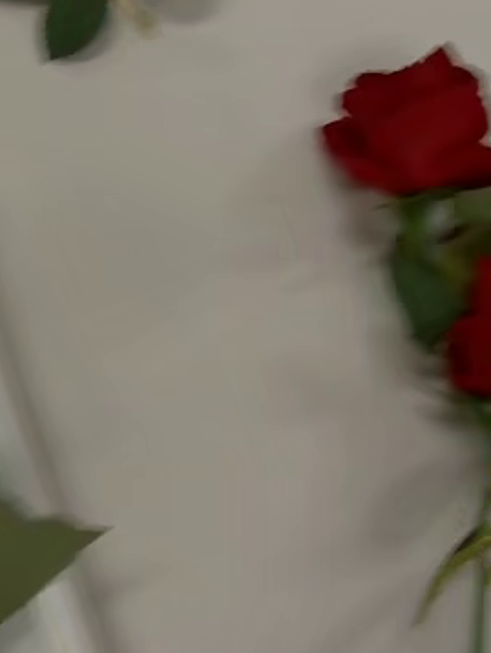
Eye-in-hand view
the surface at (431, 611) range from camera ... 33.0 cm
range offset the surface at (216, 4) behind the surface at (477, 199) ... 5.2 cm
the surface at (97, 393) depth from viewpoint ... 31.7 cm
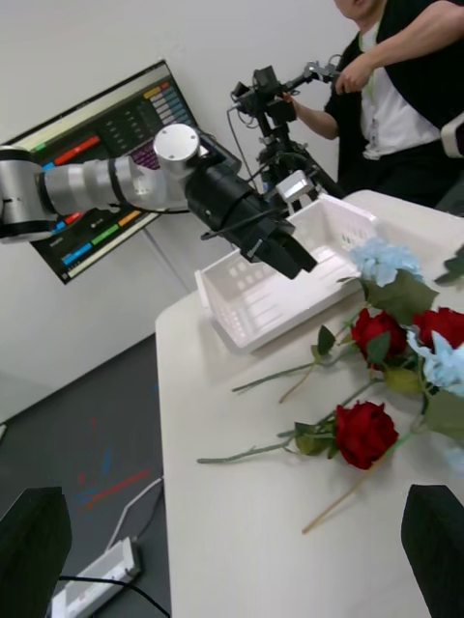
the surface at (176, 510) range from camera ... 56.2 cm
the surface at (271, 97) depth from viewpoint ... 101.2 cm
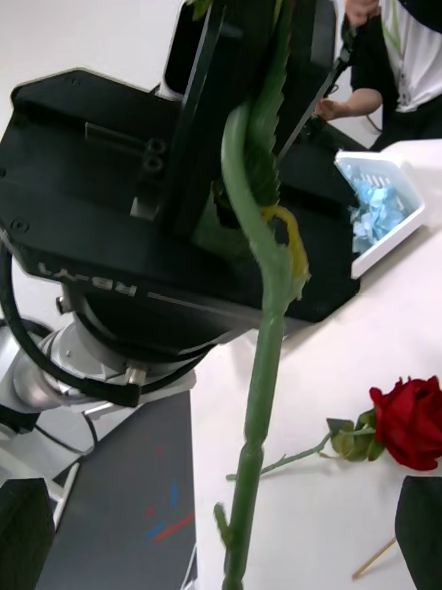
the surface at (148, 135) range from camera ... 12.6 cm
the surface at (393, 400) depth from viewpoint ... 35.9 cm
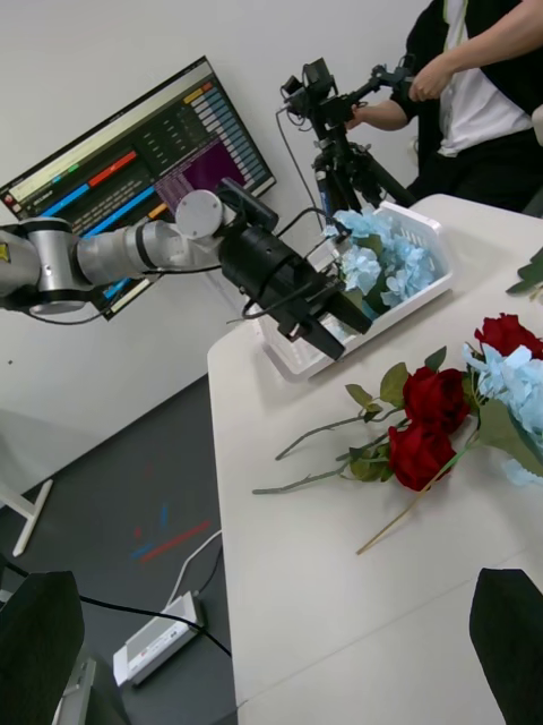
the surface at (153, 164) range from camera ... 195.2 cm
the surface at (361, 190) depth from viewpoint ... 115.0 cm
